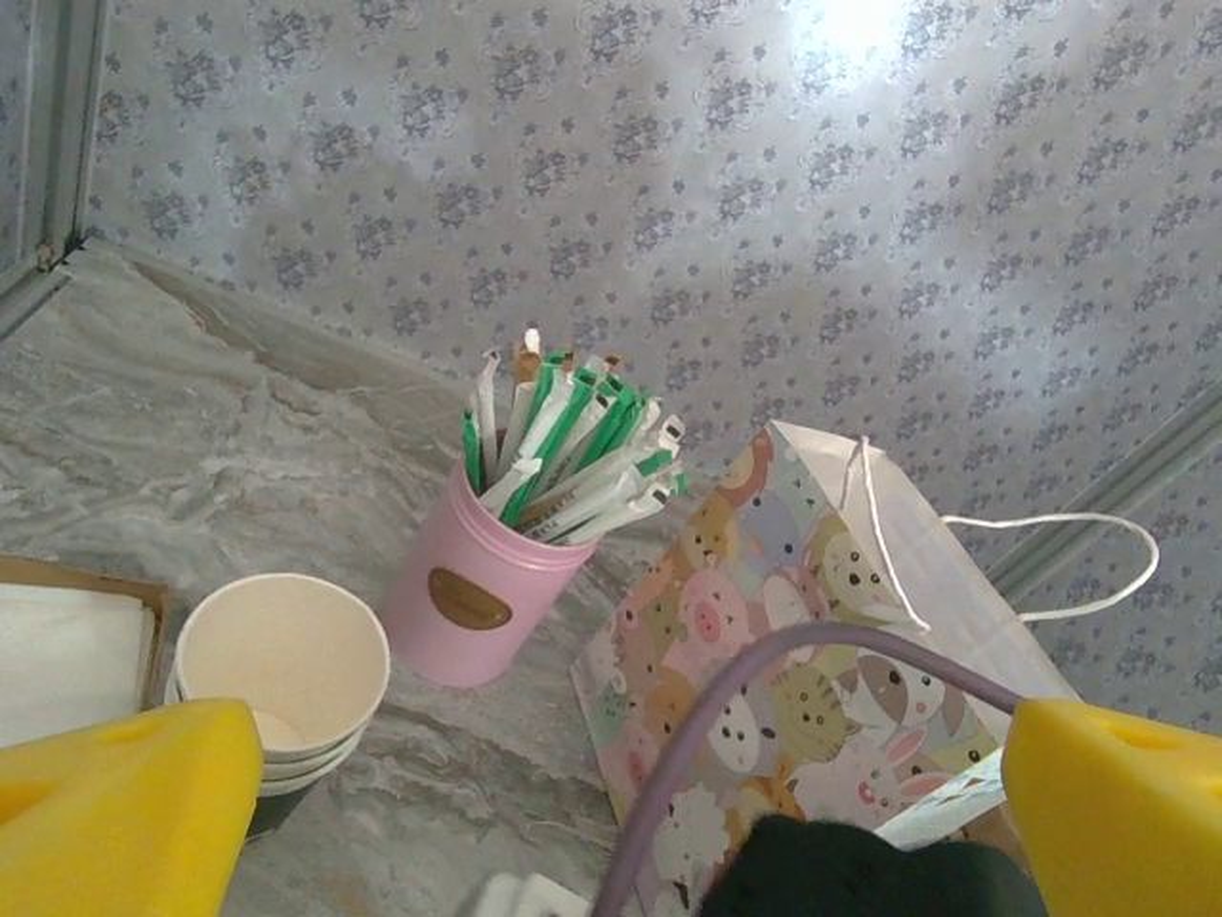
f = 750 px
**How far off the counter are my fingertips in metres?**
0.372 m

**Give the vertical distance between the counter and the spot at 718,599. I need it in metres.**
0.170 m

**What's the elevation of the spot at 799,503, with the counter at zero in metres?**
0.252 m

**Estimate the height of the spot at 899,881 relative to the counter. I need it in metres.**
0.339 m

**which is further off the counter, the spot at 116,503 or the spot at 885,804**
The spot at 885,804

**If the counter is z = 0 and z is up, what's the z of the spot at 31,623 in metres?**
0.031 m

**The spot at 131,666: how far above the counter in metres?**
0.027 m

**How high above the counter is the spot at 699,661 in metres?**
0.134 m

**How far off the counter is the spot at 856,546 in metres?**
0.267 m

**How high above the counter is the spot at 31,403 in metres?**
0.000 m

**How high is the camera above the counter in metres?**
0.445 m

